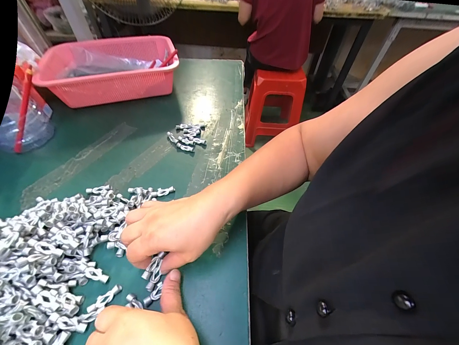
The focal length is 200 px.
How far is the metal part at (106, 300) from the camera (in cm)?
23.9
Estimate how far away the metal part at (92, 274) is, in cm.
25.3
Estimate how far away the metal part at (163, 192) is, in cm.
33.6
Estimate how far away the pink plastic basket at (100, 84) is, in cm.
51.5
